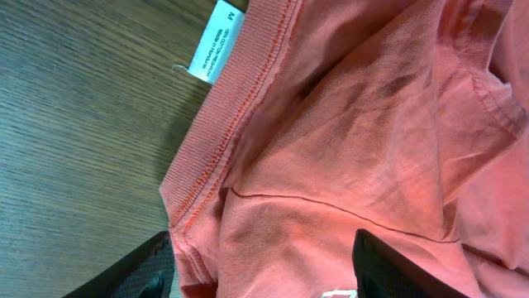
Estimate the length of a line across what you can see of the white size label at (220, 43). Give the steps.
Physical size ≈ 1.4 cm
Endpoints: (202, 35), (232, 48)
Size in pixels = √((232 − 202)² + (48 − 35)²) = 33 px
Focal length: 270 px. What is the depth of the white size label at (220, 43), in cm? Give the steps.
Distance = focal length × physical size / size in pixels = 270 × 1.4 / 33 = 11.5 cm
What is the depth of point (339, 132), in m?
0.14
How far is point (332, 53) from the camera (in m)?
0.13
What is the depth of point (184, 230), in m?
0.15
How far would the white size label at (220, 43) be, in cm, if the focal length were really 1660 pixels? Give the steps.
Distance = focal length × physical size / size in pixels = 1660 × 1.4 / 33 = 70.4 cm
